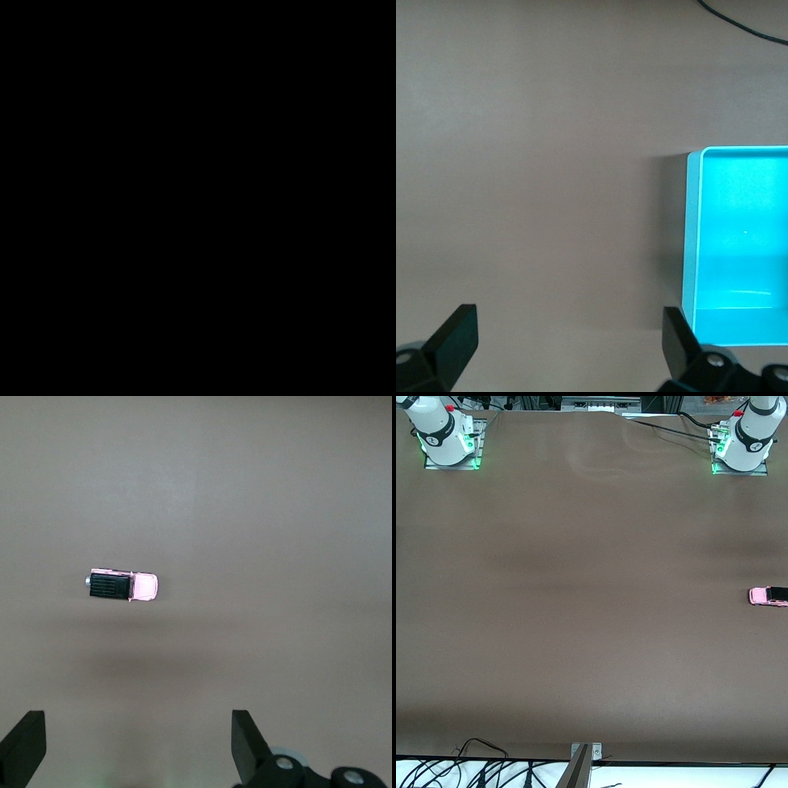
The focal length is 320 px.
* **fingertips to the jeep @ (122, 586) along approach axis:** 41 cm
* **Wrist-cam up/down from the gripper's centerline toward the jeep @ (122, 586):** up
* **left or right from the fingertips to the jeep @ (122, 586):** left
